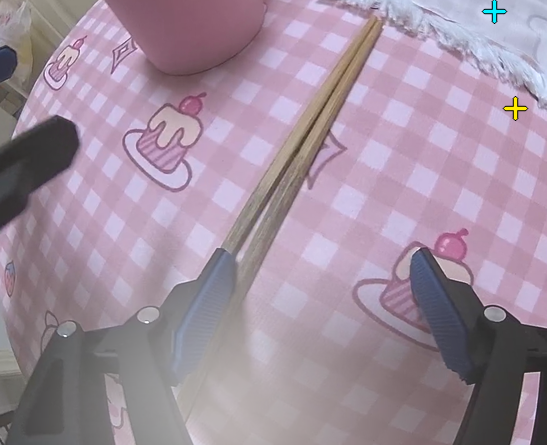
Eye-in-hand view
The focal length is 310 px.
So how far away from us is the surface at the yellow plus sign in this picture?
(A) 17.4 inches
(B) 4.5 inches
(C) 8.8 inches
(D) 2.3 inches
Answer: B
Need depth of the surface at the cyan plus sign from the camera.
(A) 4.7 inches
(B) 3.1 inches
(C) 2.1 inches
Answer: A
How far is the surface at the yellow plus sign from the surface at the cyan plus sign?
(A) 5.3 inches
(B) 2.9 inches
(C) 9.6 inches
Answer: B
